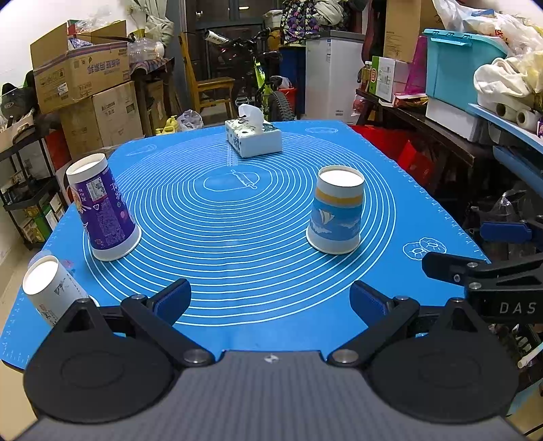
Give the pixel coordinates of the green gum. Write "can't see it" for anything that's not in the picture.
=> can't see it
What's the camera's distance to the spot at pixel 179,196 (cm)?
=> Approx. 39 centimeters
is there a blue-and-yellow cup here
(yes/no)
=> Yes
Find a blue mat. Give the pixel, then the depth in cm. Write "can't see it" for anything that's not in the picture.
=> 238,237, 31 centimeters
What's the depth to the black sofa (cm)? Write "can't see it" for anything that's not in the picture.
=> can't see it
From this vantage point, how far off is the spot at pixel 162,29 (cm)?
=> Approx. 133 centimeters
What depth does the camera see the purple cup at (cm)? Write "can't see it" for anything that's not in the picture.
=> Approx. 24 centimeters
